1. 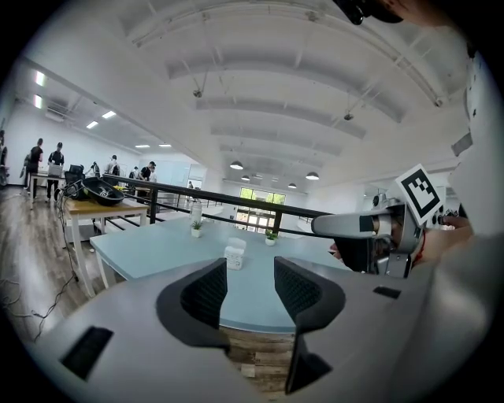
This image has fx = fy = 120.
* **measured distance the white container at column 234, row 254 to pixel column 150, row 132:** 338 centimeters
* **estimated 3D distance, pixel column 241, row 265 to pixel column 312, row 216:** 90 centimeters
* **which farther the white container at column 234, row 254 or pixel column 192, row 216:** pixel column 192, row 216
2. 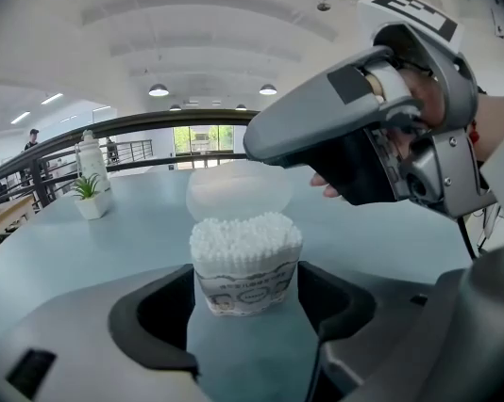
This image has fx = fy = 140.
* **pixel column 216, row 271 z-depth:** 7 centimeters
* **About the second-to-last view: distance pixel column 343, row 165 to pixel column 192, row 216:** 653 centimeters
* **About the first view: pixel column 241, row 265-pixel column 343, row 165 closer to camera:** pixel column 241, row 265
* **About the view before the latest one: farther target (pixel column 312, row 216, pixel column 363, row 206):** pixel column 363, row 206
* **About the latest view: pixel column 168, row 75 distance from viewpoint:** 350 centimeters
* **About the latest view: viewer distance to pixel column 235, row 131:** 601 centimeters
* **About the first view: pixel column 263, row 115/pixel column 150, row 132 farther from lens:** pixel column 263, row 115
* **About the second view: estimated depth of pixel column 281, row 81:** 464 centimeters
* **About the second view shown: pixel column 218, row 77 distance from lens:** 421 centimeters
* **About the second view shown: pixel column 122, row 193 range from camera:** 31 centimeters
